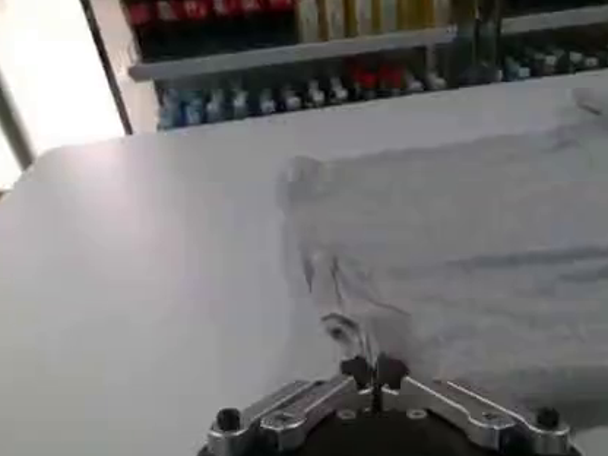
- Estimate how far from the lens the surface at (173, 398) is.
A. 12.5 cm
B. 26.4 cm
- B
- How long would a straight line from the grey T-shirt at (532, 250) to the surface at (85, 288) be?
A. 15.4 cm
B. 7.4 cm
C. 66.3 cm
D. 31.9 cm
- D
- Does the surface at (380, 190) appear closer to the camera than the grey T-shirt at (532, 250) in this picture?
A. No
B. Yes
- A
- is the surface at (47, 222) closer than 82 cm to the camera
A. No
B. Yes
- B
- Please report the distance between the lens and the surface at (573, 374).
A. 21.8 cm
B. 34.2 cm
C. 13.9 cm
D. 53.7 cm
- A
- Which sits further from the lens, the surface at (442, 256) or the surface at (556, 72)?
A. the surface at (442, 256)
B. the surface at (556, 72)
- B
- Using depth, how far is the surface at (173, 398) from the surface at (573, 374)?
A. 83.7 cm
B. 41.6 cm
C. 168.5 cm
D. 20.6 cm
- D
